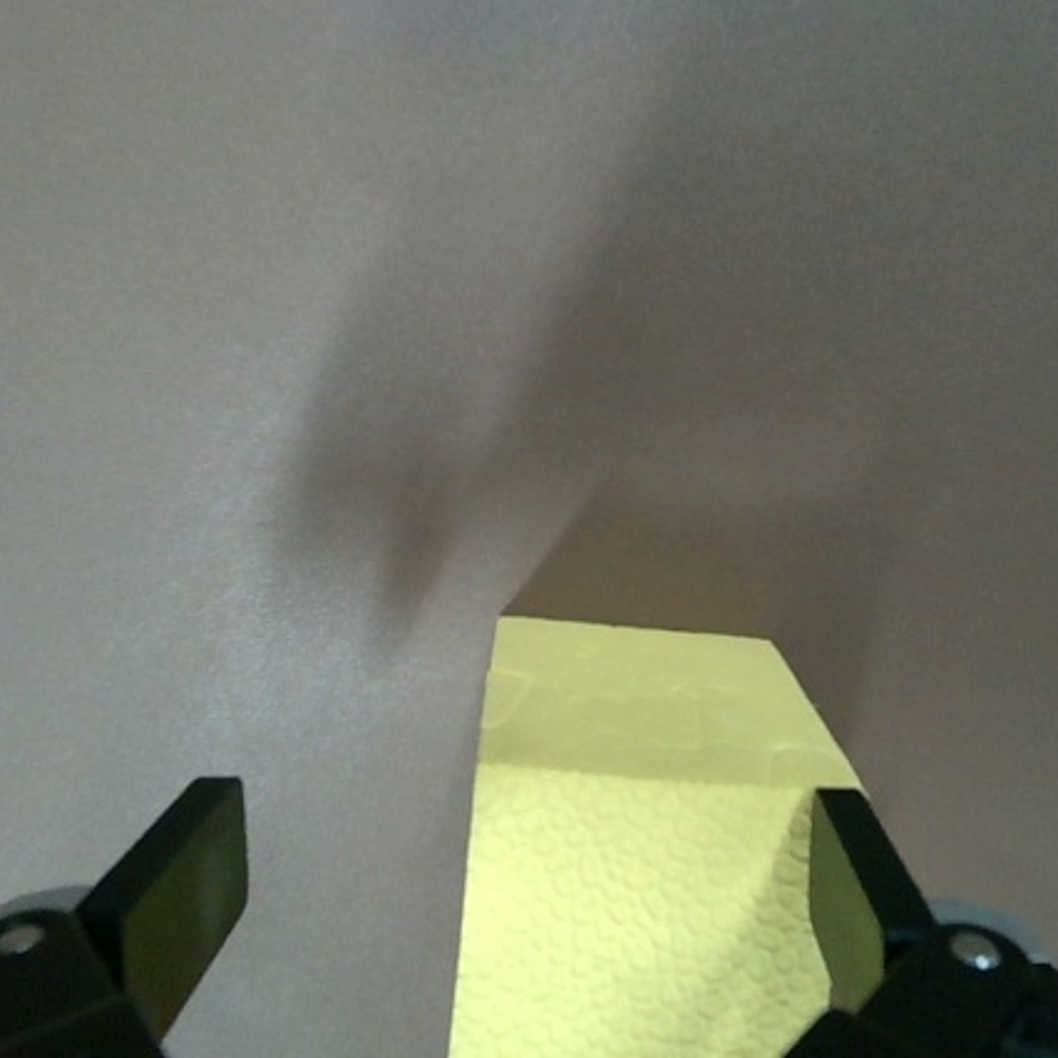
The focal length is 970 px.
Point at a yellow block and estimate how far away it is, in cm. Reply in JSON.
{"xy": [656, 761], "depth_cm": 14.8}
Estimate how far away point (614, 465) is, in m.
0.199
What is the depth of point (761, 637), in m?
0.208
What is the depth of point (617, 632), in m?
0.201
